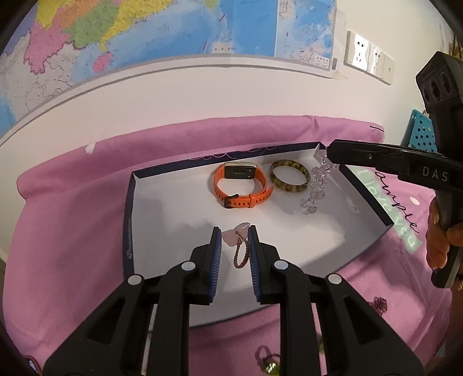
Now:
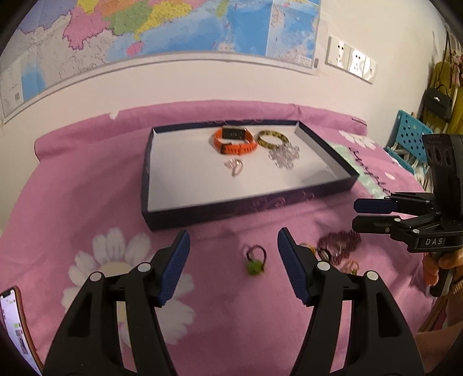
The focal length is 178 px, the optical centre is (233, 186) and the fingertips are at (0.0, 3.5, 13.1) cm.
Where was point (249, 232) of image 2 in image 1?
[267, 329]
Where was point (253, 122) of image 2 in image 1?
[264, 151]
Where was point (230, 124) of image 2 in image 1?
[234, 157]
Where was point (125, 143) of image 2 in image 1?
[104, 191]
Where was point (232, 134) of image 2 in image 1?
[238, 172]
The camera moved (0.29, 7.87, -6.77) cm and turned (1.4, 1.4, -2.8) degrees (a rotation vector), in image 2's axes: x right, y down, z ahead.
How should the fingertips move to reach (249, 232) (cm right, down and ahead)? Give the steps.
In image 1: (267, 329)
Lens distortion: too large to triangulate
Estimated depth ≈ 17.8 cm
Right of the camera = (x - centre x) · depth / focal length = (249 - 233) · 17.8 / 178 = 1.6 cm
Down from the camera = (y - centre y) · depth / focal length = (232 - 186) · 17.8 / 178 = 4.6 cm
From the fingertips = (right, down, depth) - fingertips = (1.6, 4.6, 17.8) - (0.0, 3.5, 13.1) = (1.6, 1.1, 4.7) cm
Would the fingertips close on that exact spot? no
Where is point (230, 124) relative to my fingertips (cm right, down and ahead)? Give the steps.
In image 1: (234, 157)
Lens distortion: too large to triangulate
Estimated depth ≈ 31.0 cm
Right of the camera ≈ -0.5 cm
Down from the camera ≈ -11.4 cm
From the fingertips = (right, down, depth) - fingertips = (-0.5, -11.4, 31.0) - (0.0, 3.5, 13.1) = (-0.5, -14.9, 17.9) cm
Would the fingertips close on that exact spot? no
